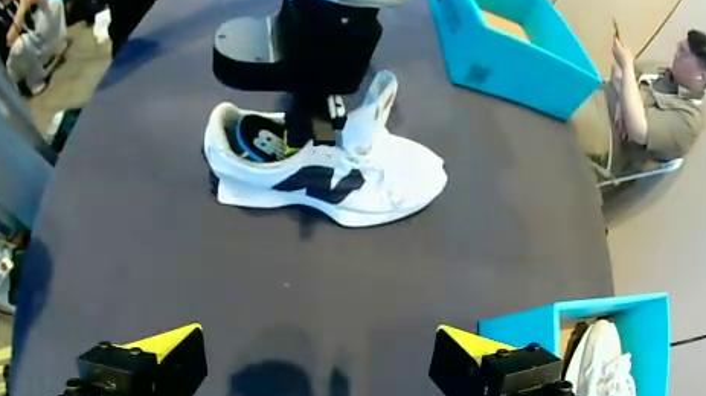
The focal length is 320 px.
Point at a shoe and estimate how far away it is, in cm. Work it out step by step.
Position in the image: (371, 178)
Endpoints: (217, 181), (413, 141)
Size in pixels = sqrt((413 - 217)**2 + (181 - 141)**2) = 200 px
Actual size ~ 23.9 cm
Distance from the camera = focal length * actual size / size in pixels = 320 * 23.9 / 200 = 38.2 cm
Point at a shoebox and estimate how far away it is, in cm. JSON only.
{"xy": [510, 49], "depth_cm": 41.2}
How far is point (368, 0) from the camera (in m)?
0.15
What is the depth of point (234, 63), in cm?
19.9
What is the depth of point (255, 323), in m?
0.34
